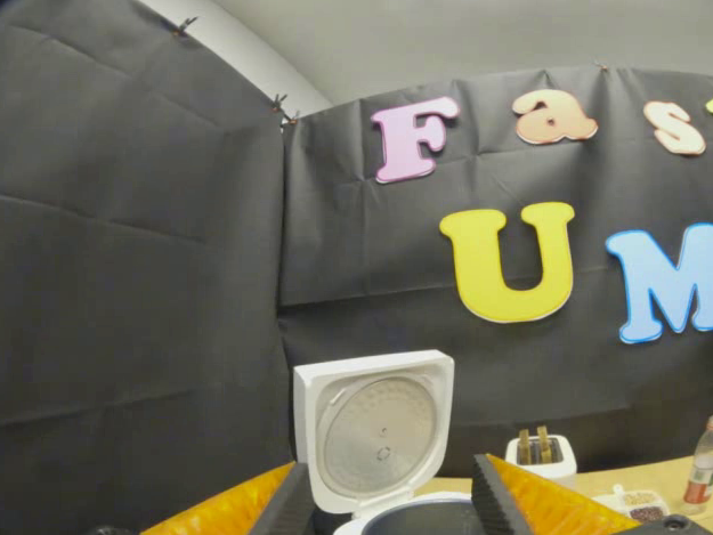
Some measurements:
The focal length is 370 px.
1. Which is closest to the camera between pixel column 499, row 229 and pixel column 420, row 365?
pixel column 420, row 365
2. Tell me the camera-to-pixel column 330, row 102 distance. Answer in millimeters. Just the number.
3053
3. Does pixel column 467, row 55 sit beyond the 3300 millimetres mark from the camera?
No
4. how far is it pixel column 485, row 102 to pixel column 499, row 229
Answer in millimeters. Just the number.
560
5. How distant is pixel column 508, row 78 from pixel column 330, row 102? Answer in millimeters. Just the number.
2345
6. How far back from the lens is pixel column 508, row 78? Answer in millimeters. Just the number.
1059
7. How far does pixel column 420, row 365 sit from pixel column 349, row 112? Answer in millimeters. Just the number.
1175
